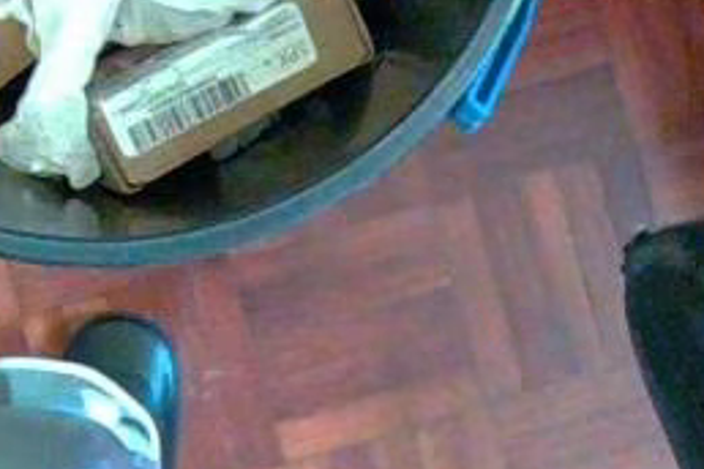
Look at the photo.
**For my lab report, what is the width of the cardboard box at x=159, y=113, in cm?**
4 cm

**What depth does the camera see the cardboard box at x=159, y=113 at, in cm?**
46 cm

